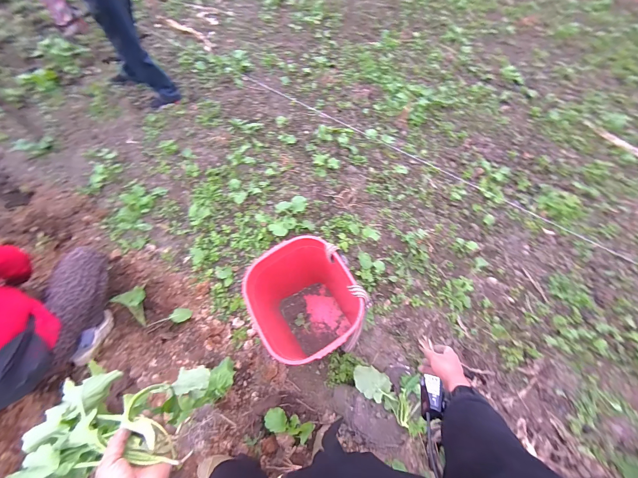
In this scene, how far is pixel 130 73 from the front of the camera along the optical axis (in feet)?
7.038

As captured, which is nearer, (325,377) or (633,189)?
(325,377)

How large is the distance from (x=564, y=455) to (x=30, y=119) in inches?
128.85

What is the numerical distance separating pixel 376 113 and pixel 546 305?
1671 mm

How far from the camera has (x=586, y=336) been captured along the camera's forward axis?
1392 mm

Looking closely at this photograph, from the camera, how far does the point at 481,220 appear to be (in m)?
1.696

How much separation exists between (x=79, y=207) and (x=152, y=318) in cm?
87.0

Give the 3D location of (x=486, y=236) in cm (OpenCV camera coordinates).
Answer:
(99.3, -1.6, 166.8)

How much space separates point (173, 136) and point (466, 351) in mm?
2204

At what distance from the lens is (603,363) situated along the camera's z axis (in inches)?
52.89

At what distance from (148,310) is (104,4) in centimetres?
164.1

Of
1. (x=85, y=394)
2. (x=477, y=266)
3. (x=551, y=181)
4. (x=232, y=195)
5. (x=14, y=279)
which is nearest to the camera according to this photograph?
(x=85, y=394)

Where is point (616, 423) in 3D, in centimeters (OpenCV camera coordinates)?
(128.3, 79.9, 121.3)

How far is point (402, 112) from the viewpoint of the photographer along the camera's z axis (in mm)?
2131

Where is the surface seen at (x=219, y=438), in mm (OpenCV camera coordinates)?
(-383, 773, 1086)

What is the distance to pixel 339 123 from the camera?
6.540 feet

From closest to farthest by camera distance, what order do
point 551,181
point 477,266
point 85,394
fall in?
point 85,394
point 477,266
point 551,181

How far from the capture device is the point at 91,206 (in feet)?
5.490

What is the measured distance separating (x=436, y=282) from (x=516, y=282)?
0.435 m

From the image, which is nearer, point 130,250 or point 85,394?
point 85,394

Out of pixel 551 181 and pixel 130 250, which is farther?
pixel 551 181

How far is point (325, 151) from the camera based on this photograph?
6.358 ft

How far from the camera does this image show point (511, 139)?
212.7 centimetres
